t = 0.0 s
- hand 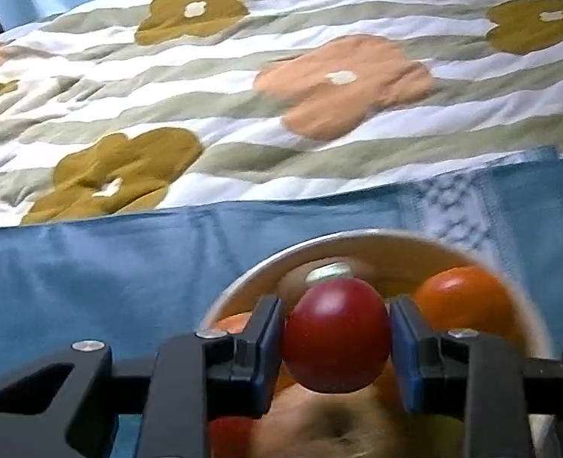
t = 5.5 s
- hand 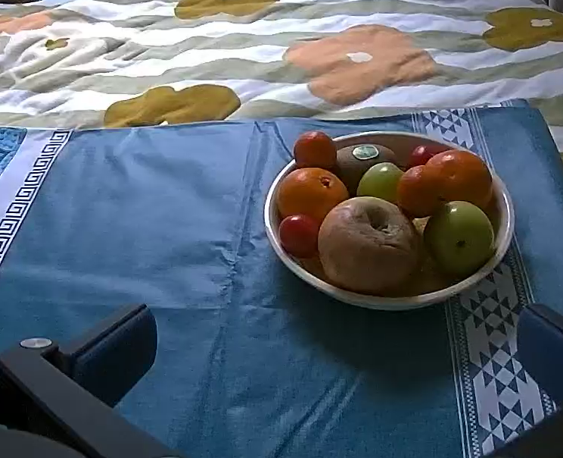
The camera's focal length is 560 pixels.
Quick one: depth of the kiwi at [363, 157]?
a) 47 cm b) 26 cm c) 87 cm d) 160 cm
a) 47 cm
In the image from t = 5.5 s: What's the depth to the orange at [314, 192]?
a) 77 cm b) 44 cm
b) 44 cm
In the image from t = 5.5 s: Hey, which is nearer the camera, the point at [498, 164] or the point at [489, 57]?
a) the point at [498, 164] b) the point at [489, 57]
a) the point at [498, 164]
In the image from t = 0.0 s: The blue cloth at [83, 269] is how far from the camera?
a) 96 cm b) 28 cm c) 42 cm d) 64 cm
c) 42 cm
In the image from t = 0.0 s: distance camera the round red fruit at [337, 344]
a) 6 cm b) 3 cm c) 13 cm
c) 13 cm
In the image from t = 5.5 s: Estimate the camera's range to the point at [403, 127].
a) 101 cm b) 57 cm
b) 57 cm
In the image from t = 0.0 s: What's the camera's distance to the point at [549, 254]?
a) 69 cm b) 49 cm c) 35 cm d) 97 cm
c) 35 cm
